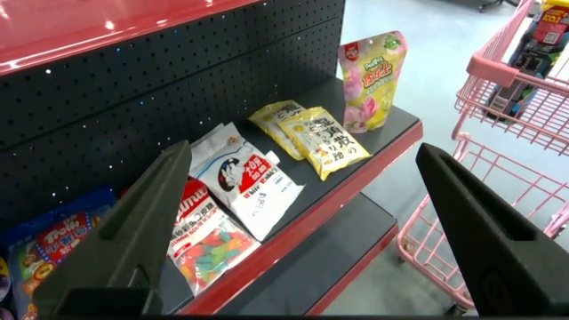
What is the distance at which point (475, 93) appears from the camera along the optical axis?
529mm

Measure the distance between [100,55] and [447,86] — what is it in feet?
6.689

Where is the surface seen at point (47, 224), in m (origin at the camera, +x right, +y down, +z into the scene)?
(-0.390, 0.091, 0.472)

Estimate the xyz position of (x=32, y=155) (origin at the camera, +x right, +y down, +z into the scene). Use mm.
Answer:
(-389, -22, 442)

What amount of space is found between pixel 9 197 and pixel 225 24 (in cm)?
46.1

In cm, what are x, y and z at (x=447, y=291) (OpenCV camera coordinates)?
(45.9, 34.3, 81.1)

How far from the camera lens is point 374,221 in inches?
37.56

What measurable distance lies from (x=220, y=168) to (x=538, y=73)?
0.571 m

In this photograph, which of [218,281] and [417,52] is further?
[417,52]

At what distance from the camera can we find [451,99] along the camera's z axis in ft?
5.863

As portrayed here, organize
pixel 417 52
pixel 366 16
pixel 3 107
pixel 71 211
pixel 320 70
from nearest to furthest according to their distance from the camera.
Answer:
pixel 3 107
pixel 71 211
pixel 320 70
pixel 417 52
pixel 366 16

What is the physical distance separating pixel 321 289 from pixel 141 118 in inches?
25.32

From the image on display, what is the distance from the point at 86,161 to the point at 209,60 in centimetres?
28.8

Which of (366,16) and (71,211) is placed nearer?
(71,211)

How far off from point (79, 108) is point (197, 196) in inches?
9.13

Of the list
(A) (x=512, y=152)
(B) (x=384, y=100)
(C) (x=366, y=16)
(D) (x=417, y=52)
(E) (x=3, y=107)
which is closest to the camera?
(E) (x=3, y=107)

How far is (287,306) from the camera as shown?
794 mm

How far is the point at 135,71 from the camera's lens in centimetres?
48.0

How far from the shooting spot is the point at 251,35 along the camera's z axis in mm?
594

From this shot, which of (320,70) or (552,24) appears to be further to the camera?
(320,70)

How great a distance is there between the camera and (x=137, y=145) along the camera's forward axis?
553 mm

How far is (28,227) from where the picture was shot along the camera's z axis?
0.468m

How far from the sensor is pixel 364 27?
266.9 centimetres
